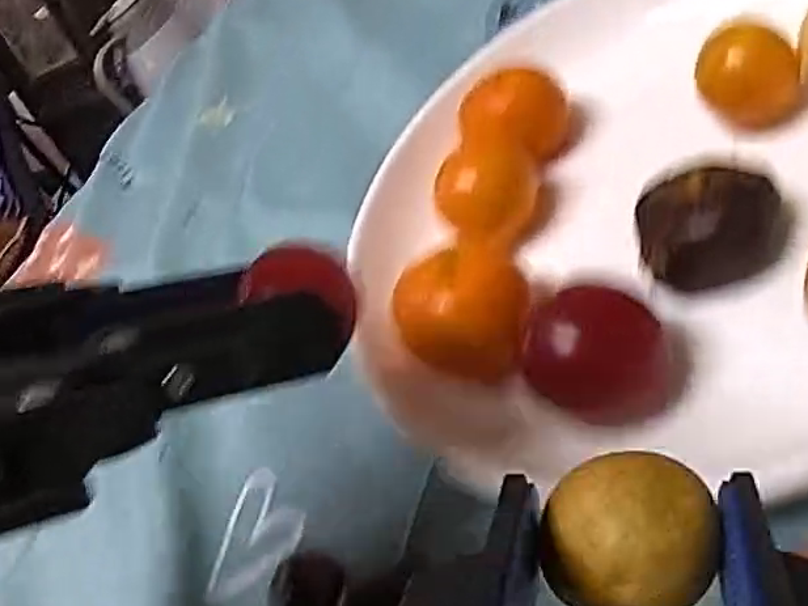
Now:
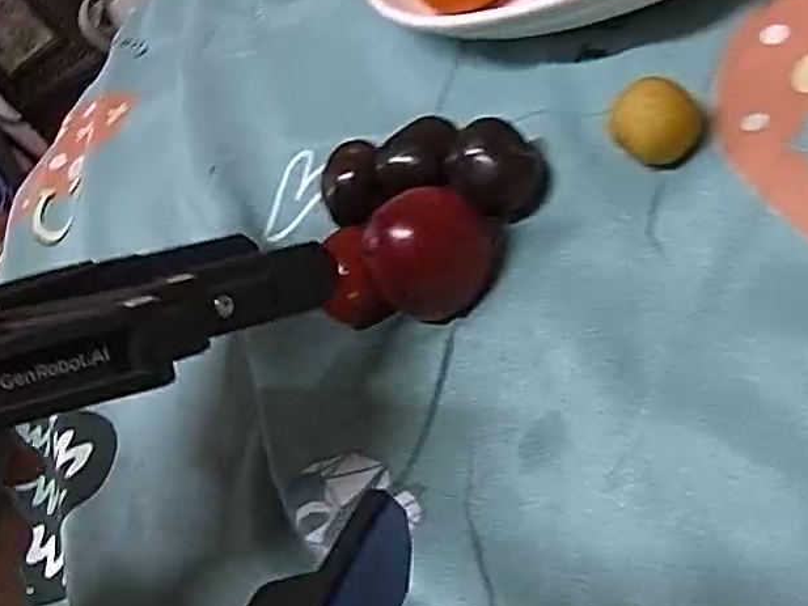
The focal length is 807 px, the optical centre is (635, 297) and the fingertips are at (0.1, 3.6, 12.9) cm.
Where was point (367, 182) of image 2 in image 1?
out of view
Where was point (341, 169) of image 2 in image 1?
[293, 592]
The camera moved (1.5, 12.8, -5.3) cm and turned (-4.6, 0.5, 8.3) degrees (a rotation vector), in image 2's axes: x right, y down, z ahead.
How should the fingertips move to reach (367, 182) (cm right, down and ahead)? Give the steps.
Same point in image 1: out of view, so can't triangulate
Depth by eye: about 26.6 cm
Right of the camera: about -9.3 cm
Down from the camera: about -4.0 cm
Offset = (right, down, depth) - fingertips = (-9.3, -4.0, 26.6) - (0.1, 3.6, 12.9) = (-9.4, -7.6, 13.7) cm
Between the fingers? no
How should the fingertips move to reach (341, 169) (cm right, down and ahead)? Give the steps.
Same point in image 1: (293, 592)
Lens distortion: too large to triangulate
Depth by eye: about 26.8 cm
Right of the camera: about -10.4 cm
Down from the camera: about -4.5 cm
Offset = (right, down, depth) - fingertips = (-10.4, -4.5, 26.8) - (0.1, 3.6, 12.9) = (-10.5, -8.1, 13.9) cm
Between the fingers? no
